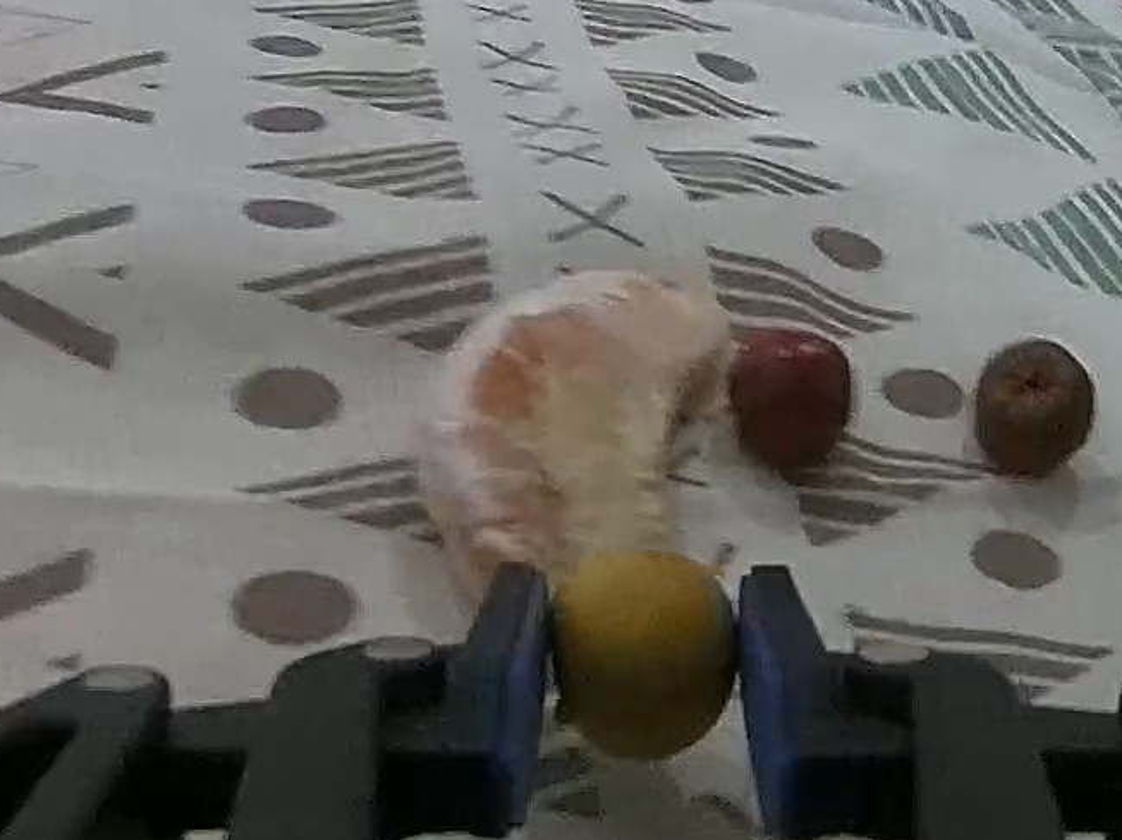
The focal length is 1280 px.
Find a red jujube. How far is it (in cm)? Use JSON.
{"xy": [787, 397], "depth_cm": 22.3}
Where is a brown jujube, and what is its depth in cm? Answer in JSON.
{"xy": [1033, 406], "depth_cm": 23.6}
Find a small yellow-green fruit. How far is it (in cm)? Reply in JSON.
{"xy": [646, 651], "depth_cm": 12.9}
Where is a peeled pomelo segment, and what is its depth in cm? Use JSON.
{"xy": [569, 428], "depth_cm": 20.3}
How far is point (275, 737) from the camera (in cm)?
8.4
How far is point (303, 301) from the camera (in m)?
0.232
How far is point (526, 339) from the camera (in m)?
0.215
